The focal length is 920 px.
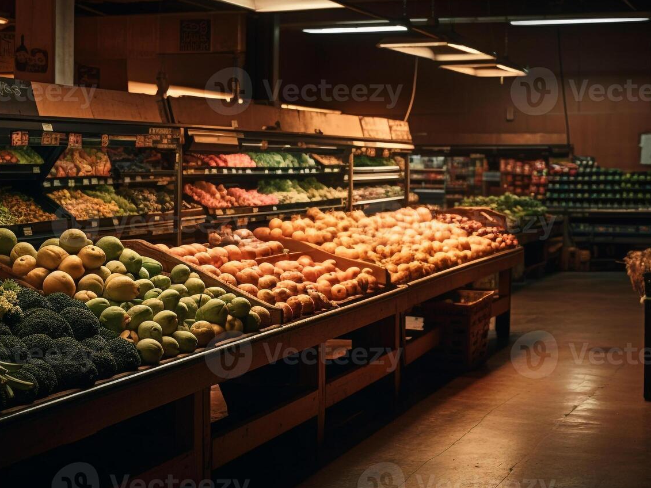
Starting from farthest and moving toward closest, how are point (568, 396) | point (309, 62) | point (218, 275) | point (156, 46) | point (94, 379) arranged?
point (309, 62), point (156, 46), point (568, 396), point (218, 275), point (94, 379)

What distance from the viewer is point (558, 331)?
934 cm

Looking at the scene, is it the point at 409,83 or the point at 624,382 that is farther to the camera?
the point at 409,83

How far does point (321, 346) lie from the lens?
17.3 feet

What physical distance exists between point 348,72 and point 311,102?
925mm

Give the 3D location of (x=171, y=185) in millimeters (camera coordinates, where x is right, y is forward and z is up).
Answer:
(-1187, 7118, 451)

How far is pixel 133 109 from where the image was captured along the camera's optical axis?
634cm

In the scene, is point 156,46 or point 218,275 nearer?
point 218,275

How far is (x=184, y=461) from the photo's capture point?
13.0 feet

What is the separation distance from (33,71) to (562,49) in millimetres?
12018

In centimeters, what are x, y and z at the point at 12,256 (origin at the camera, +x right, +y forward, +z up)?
(-147, 435, -6)

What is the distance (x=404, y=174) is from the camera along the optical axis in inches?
457

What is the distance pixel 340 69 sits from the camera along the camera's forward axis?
58.3 ft

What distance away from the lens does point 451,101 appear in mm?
17474

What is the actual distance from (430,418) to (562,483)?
56.8 inches

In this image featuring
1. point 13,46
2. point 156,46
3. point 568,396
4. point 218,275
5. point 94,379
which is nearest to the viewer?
point 94,379

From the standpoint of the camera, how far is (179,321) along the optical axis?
174 inches

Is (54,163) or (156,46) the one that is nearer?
(54,163)

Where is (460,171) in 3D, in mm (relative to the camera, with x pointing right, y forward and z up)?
(2435, 16509, 1311)

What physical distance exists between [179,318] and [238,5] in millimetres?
1719

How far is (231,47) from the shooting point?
9853 millimetres

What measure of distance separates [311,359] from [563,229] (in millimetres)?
10694

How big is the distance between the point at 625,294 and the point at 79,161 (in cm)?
812
